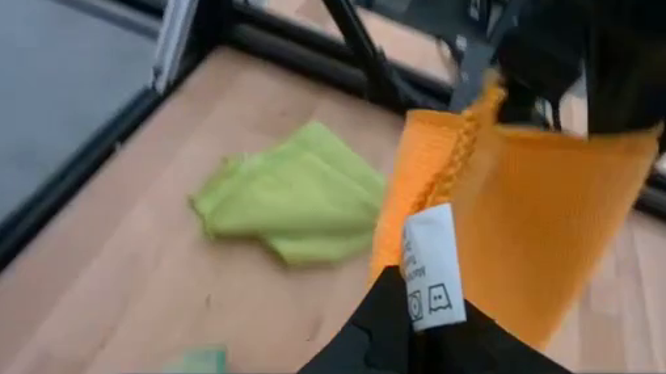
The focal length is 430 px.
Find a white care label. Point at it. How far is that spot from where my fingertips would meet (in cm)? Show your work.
Where the fingertips would meet: at (413, 289), depth ~ 10.9 cm
White care label: at (428, 289), depth ~ 8.0 cm
Forward = object depth - fingertip depth = 8.0 - 10.9 = -2.9 cm
Right of the fingertips ~ 0.0 cm
Down from the fingertips ~ -0.5 cm
Straight-line distance = sqrt(forward**2 + right**2 + down**2) = sqrt((-2.9)**2 + 0.0**2 + (-0.5)**2) = 2.9 cm
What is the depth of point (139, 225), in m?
0.36
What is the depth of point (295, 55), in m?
0.52
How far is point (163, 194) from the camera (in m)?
0.39
